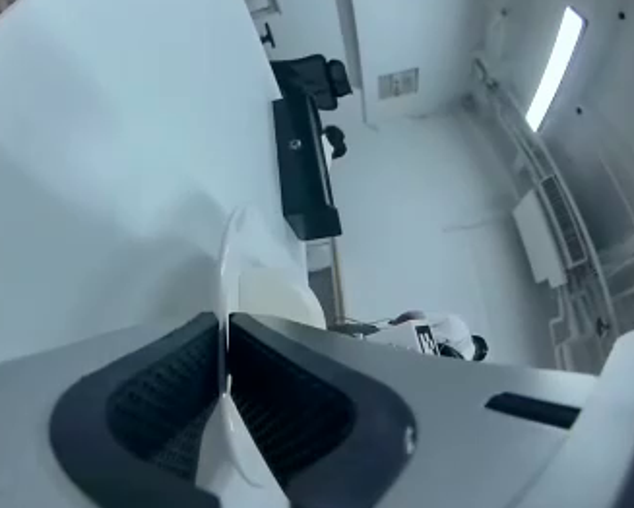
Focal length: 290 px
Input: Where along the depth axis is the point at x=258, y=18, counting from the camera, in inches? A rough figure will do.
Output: 69 inches
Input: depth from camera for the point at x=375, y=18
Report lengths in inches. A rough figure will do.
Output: 105 inches
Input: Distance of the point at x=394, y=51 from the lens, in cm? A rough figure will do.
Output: 315 centimetres
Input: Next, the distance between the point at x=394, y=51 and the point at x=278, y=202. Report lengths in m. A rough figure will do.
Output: 3.74 metres
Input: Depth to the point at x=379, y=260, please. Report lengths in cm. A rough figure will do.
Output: 373 centimetres
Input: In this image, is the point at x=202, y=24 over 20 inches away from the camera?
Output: nope
